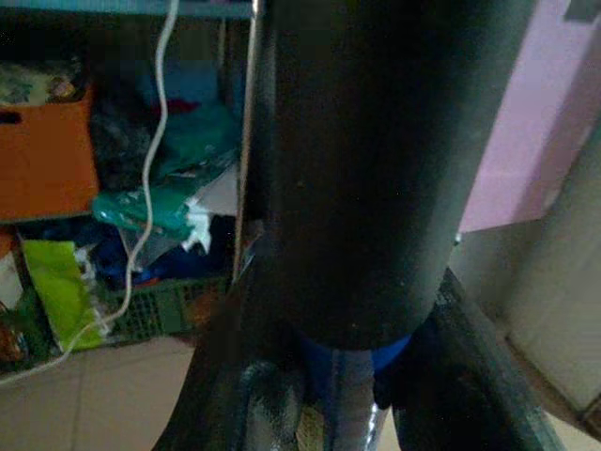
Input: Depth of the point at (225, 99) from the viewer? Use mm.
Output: 1033
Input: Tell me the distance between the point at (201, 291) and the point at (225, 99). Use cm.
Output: 51.8
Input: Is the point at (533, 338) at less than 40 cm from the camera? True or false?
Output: false
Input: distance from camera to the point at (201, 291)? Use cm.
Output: 94.1
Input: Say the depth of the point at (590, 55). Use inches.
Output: 24.8
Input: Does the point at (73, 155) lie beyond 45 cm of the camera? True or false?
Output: true
